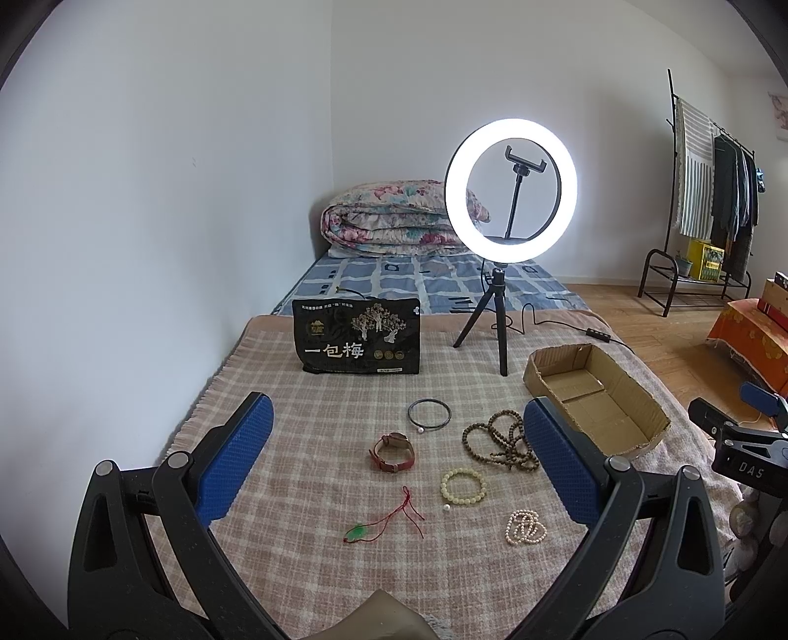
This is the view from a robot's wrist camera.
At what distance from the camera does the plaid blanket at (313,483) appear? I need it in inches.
I'd say 13.7 inches.
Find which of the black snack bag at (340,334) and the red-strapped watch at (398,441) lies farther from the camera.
The black snack bag.
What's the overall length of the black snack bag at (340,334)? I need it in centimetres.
23.3 centimetres or so.
